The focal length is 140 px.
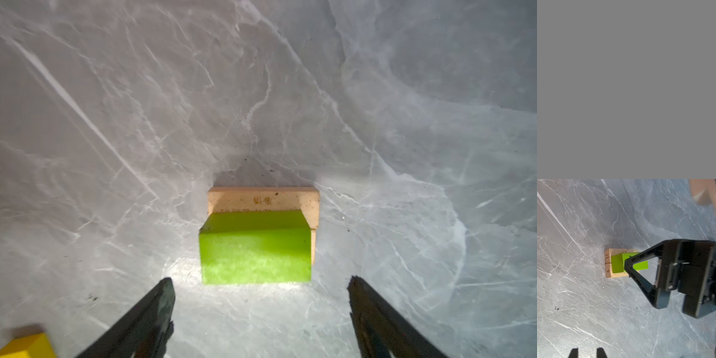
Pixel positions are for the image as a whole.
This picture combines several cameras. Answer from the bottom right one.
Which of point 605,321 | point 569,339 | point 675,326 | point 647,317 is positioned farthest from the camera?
point 675,326

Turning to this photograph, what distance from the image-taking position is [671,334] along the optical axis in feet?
1.276

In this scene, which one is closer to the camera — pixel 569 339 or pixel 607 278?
pixel 569 339

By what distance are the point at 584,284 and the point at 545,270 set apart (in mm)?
68

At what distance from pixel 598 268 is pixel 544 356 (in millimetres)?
158

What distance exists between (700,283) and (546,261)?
0.186 meters

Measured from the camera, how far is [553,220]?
196mm

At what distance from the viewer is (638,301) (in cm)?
31.3

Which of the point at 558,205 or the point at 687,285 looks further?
the point at 558,205

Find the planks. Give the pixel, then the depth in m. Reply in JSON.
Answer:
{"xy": [607, 262], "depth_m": 0.255}

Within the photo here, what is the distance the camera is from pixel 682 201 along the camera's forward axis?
48.0 cm

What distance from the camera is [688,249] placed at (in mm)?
154

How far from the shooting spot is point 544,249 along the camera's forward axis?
0.596 ft

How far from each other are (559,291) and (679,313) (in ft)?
1.119

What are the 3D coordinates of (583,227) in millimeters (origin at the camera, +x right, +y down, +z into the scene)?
(-76, -67, 232)

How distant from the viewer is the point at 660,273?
0.153 metres

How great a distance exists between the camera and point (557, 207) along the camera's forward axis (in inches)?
7.99

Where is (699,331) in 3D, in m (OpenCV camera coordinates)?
(0.213, 0.184, 0.487)
